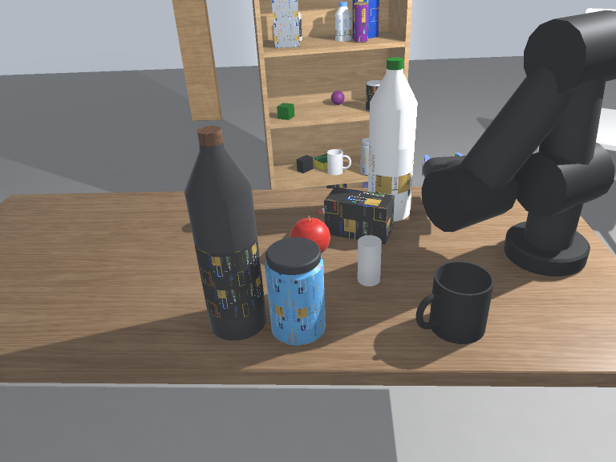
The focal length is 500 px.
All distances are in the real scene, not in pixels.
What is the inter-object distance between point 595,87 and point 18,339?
93.5cm

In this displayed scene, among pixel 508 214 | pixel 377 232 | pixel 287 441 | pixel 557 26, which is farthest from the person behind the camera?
pixel 287 441

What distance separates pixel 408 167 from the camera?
97.1 centimetres

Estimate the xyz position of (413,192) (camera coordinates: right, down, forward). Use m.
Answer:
(0.237, -0.088, 1.128)

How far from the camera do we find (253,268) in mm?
702

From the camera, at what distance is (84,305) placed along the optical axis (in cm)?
83.1

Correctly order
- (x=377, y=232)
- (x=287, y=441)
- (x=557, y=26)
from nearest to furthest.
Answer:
(x=557, y=26) < (x=377, y=232) < (x=287, y=441)

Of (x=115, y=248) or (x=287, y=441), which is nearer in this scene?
(x=115, y=248)

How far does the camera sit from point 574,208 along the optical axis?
0.805 meters

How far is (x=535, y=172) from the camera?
793 mm

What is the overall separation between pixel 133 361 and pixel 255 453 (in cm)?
73.7

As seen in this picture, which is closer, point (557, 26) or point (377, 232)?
point (557, 26)

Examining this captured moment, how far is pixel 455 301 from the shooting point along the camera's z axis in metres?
0.684

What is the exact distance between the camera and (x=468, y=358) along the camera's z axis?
69.4 cm

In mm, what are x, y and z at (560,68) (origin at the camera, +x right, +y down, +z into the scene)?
(354, -228, 706)

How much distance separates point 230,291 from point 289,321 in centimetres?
9.3

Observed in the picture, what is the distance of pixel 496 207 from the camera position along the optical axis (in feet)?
2.625

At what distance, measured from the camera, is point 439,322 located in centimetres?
71.9

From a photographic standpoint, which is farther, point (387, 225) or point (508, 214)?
point (508, 214)

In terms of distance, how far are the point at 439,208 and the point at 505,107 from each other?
0.184m

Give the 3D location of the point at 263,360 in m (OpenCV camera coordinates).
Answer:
(-0.063, 0.183, 0.707)

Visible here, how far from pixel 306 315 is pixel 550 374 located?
1.096ft

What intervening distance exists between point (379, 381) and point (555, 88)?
1.590 feet
